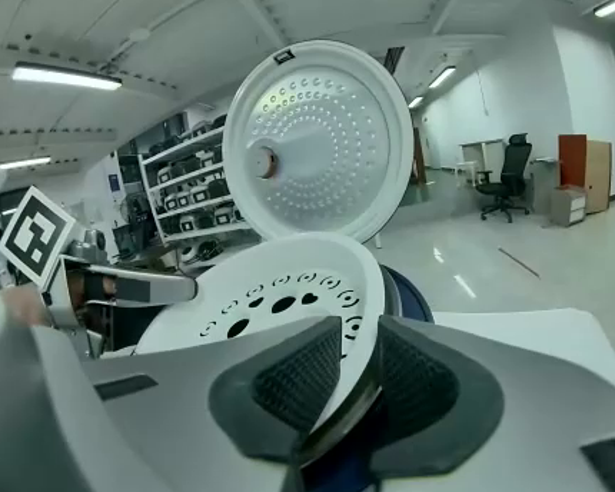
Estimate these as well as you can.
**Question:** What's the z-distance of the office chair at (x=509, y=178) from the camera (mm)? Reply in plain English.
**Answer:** The depth of the office chair at (x=509, y=178) is 1809 millimetres.

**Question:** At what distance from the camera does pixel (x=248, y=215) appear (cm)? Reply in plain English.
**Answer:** The distance between the lens and pixel (x=248, y=215) is 31.8 centimetres.

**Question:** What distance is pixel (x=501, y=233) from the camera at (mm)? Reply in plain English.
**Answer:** The z-distance from the camera to pixel (x=501, y=233) is 1721 millimetres.

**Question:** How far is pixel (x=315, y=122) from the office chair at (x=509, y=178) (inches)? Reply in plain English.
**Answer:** The distance of pixel (x=315, y=122) from the office chair at (x=509, y=178) is about 116.8 inches.

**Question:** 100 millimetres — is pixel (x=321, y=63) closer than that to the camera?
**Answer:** Nope

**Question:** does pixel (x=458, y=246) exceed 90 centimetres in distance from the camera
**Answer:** Yep

